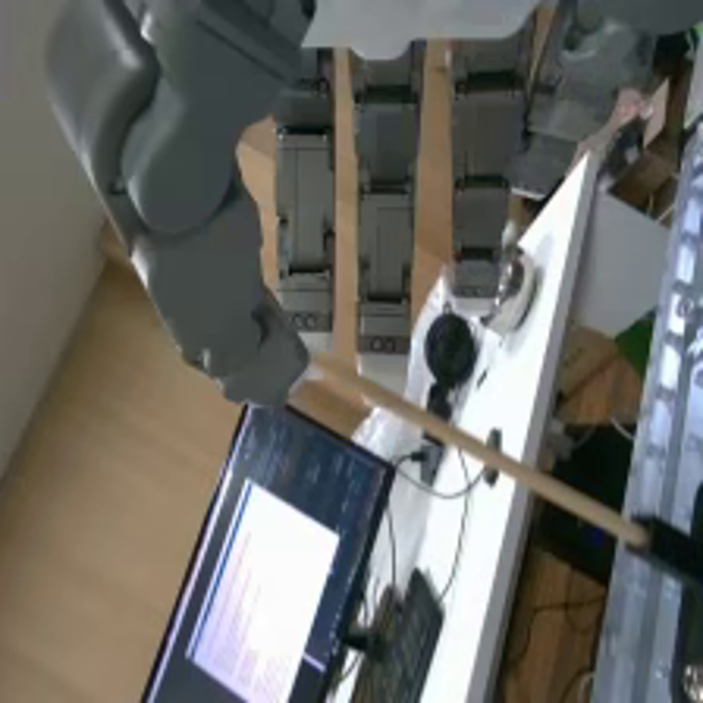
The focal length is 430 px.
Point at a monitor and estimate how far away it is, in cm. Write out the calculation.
Position in the image: (271, 588)
Edge pixels: (195, 547), (355, 603)
Size in the image = √((355 − 195)² + (603 − 547)²) = 170 px
Real size ≈ 32.7 cm
Distance = focal length × real size ÷ size in the image = 430 × 32.7 ÷ 170 = 82.7 cm
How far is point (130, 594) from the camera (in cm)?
228.4
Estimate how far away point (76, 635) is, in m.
2.232
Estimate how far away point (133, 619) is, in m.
2.266
